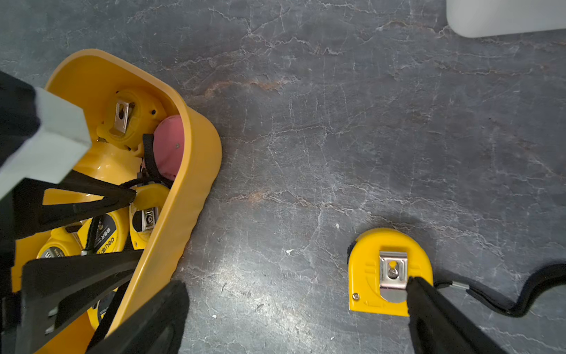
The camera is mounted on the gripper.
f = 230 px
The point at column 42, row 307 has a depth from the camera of 14cm.
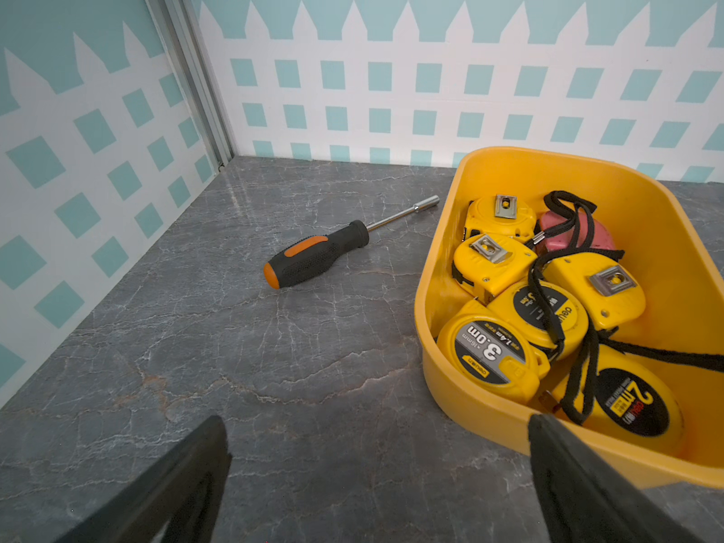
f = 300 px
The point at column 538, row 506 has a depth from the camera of 16cm.
